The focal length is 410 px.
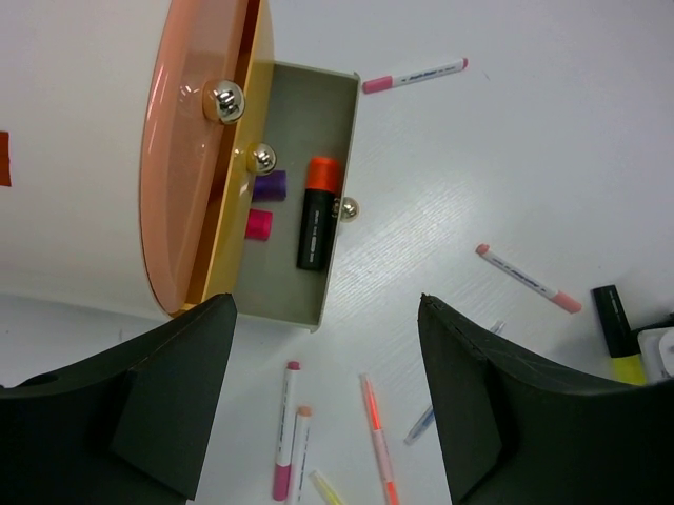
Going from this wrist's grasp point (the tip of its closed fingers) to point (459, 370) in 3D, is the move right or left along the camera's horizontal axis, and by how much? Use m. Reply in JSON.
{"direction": "right", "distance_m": 0.036}

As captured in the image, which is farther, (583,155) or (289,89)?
(583,155)

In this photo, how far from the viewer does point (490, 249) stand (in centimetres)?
43.4

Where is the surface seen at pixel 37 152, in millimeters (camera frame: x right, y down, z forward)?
(-124, -41, 166)

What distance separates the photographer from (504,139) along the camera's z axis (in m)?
0.457

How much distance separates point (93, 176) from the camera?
0.554ft

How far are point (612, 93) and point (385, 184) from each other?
0.301 metres

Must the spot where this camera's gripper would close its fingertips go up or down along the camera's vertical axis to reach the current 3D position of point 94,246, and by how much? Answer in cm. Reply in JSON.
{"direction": "up", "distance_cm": 2.1}

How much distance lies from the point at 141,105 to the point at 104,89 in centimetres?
1.6

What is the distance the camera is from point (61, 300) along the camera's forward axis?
234 mm

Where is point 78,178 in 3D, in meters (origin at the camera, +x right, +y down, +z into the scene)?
(-0.109, -0.031, 0.169)

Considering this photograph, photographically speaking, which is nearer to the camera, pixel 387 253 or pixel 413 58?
pixel 387 253

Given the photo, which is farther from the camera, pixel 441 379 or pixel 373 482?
pixel 373 482

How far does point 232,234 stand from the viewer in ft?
0.881

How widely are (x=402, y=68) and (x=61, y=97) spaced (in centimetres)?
37.4

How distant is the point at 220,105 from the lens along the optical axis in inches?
8.16

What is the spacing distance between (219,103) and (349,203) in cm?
17.2

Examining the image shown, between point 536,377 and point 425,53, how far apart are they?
0.466m

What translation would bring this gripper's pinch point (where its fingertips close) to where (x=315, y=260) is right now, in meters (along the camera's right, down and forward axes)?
(-0.016, -0.012, 0.220)

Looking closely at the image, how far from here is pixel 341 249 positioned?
0.418 meters

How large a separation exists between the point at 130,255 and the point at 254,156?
0.388 feet

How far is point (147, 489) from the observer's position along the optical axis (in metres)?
0.086

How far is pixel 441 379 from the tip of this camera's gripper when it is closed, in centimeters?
5.1

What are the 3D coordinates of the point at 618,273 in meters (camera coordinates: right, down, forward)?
(0.302, 0.022, 0.445)

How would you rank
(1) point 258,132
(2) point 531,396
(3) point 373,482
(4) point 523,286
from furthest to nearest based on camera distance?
1. (4) point 523,286
2. (3) point 373,482
3. (1) point 258,132
4. (2) point 531,396

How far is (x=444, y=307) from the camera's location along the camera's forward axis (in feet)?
0.423

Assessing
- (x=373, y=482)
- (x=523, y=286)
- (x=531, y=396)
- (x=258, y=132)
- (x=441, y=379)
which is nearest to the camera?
(x=531, y=396)
